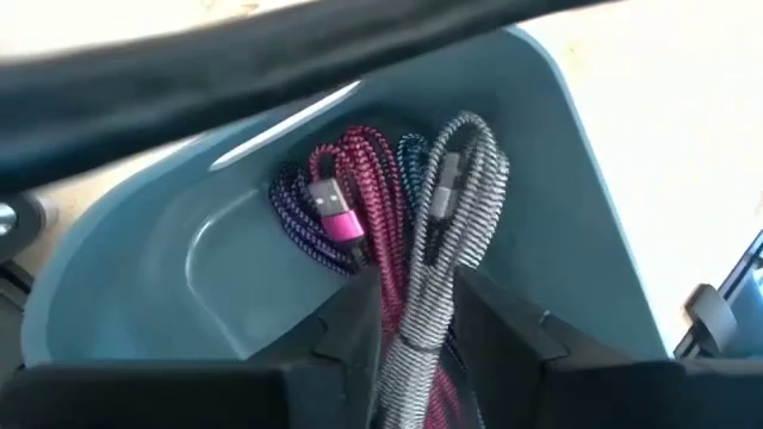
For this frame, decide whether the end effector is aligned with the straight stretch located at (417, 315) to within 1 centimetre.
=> no
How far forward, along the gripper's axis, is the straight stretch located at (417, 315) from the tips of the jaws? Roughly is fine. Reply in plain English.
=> Measured along the approach axis, the fingertips are short of the straight stretch located at (417, 315) by 0.02 metres.
